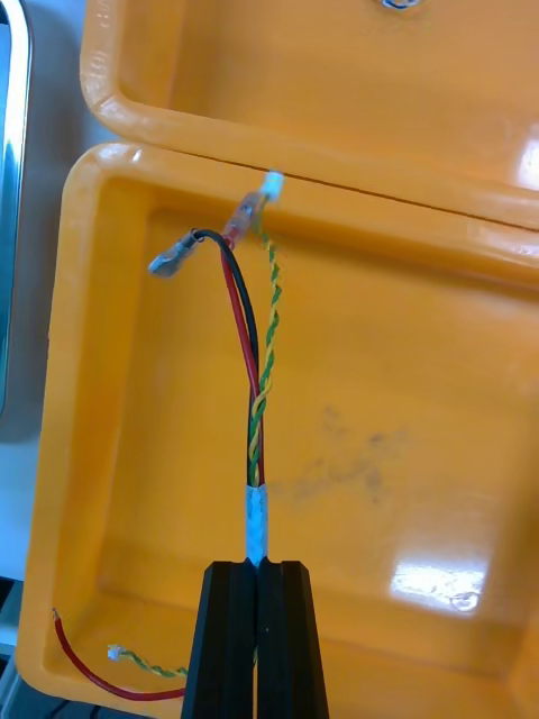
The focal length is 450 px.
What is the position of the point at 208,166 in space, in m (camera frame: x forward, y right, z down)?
(0.186, -0.022, -0.081)

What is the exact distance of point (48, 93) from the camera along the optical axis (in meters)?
0.24

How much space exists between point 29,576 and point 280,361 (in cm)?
18.4

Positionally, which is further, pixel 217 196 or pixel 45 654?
pixel 45 654

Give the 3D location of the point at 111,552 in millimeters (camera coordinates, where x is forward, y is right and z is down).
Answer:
(306, -103, 134)

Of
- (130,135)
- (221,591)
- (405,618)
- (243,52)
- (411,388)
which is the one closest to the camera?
(221,591)

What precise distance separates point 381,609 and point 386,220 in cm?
26.5

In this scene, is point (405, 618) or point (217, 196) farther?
point (405, 618)

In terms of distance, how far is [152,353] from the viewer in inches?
10.76

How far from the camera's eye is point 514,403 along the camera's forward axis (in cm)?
27.0

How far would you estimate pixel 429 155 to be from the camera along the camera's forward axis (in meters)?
0.24

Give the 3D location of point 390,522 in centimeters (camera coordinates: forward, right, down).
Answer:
(29.2, 8.6, 10.8)

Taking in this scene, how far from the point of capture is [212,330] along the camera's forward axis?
0.27 meters

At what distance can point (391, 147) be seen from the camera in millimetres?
240

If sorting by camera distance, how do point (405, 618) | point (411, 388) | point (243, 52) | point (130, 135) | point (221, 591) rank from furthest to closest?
1. point (405, 618)
2. point (411, 388)
3. point (243, 52)
4. point (130, 135)
5. point (221, 591)

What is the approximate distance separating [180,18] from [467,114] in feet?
0.53

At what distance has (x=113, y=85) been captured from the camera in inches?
7.11

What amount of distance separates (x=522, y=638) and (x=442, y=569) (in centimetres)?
8.1

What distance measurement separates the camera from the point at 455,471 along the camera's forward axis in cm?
28.1

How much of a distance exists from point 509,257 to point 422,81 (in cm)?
11.3

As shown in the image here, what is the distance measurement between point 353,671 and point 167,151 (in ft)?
1.11

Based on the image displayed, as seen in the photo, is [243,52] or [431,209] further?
[243,52]

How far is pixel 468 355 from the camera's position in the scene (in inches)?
10.41
